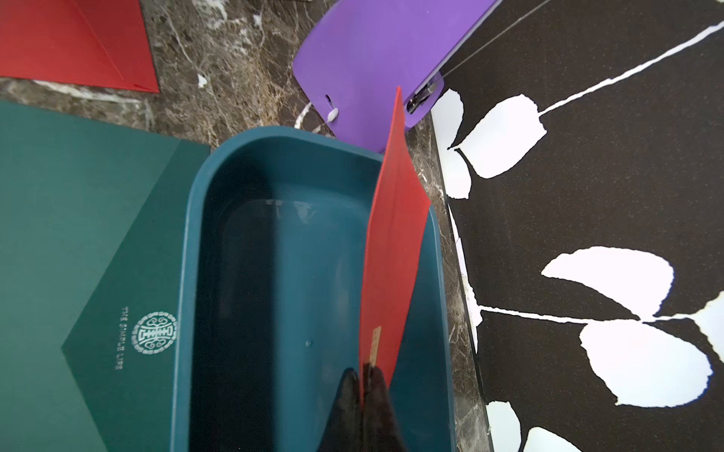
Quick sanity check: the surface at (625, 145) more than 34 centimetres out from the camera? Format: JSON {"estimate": false}
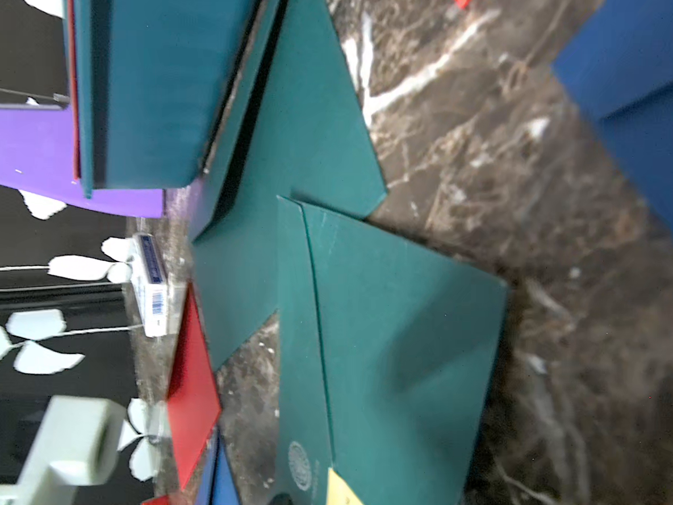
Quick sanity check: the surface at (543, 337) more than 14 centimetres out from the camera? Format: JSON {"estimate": false}
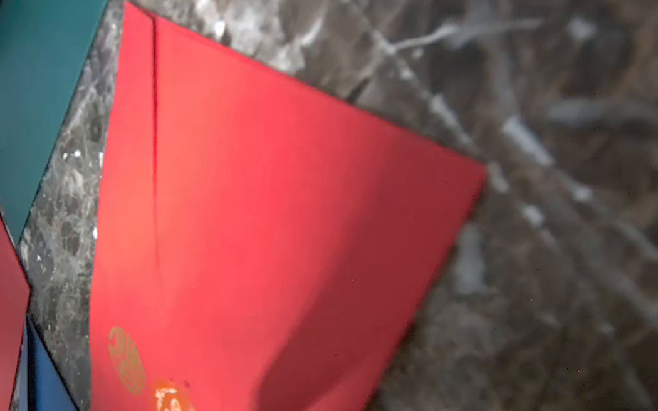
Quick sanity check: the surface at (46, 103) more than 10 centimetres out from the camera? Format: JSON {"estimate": true}
